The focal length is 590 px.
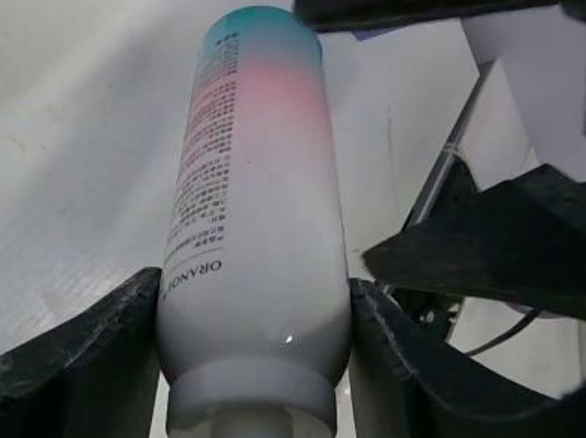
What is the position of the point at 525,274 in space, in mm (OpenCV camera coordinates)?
(69, 17, 176)

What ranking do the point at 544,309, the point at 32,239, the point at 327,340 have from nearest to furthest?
the point at 327,340
the point at 544,309
the point at 32,239

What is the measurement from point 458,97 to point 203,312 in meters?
0.577

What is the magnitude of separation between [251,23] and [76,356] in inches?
5.23

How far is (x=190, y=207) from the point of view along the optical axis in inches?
5.43

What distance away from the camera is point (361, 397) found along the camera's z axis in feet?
0.365

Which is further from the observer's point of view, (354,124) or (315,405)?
(354,124)

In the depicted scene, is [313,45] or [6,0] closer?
[313,45]

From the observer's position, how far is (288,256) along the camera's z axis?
0.124 metres

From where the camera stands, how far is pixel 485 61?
0.717 meters

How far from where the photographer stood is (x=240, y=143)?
14.7 centimetres

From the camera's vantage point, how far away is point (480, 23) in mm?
693

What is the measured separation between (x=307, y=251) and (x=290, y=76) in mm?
65

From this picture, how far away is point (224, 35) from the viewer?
0.618 feet

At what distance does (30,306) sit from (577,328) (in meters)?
0.853

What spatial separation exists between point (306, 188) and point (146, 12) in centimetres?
22.3

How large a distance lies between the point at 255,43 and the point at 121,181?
14.4 cm

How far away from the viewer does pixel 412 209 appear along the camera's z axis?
1.768ft

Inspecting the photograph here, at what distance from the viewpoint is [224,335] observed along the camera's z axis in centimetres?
11.1

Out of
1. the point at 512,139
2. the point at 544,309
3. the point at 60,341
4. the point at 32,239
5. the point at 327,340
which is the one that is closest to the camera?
the point at 60,341

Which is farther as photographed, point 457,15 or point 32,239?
point 32,239

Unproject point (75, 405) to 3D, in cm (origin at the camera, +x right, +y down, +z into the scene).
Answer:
(-3.0, 2.6, 8.0)

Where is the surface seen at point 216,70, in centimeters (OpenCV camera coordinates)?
(-2.3, -4.5, 17.6)
